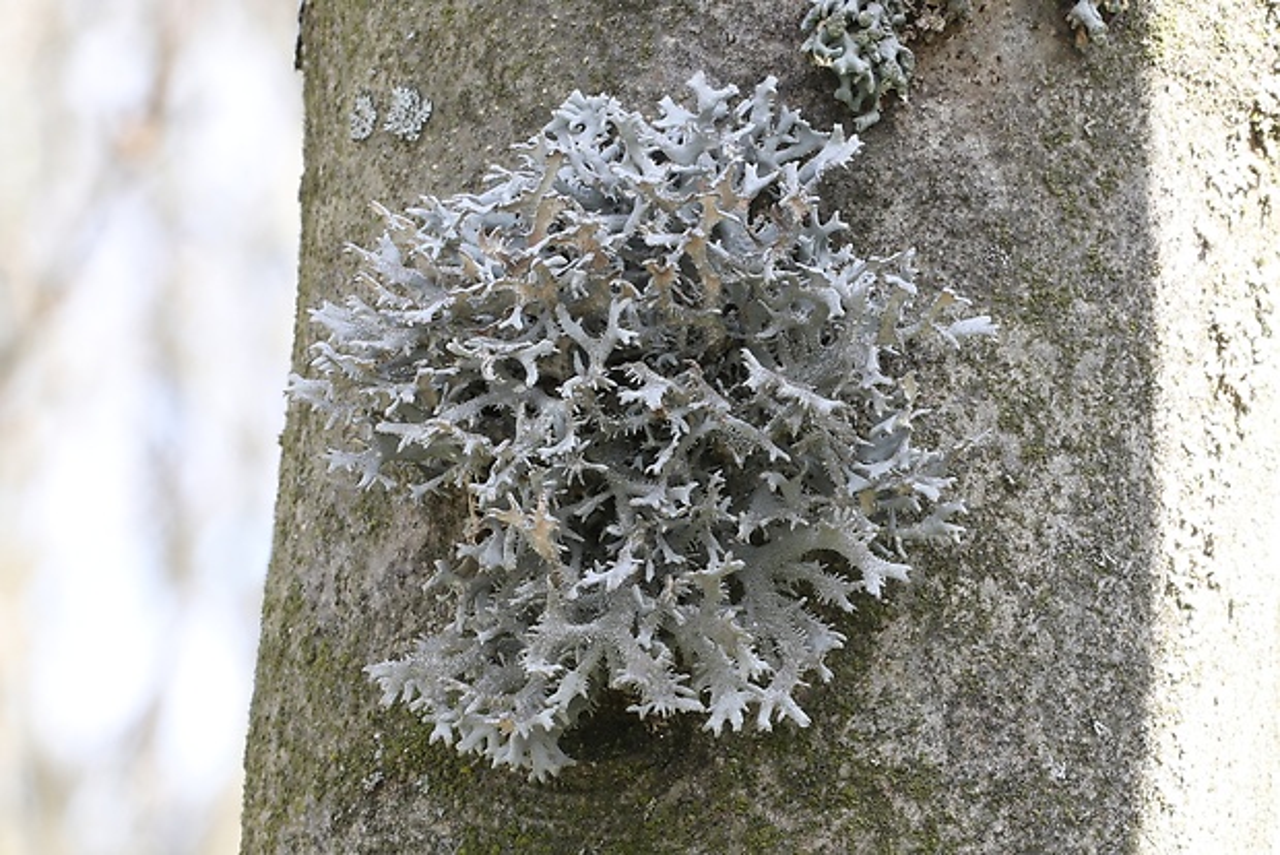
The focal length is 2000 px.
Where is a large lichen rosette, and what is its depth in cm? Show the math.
Location: (641, 418)
Edge pixels: (554, 771), (702, 83)
Size in the image = √((702 − 554)² + (771 − 83)²) = 704 px
True size ≈ 9.0 cm
Depth = focal length × true size ÷ size in the image = 2000 × 9.0 ÷ 704 = 25.6 cm
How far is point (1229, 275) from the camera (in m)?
0.28
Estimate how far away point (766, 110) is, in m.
0.27
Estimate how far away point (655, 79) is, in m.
0.28
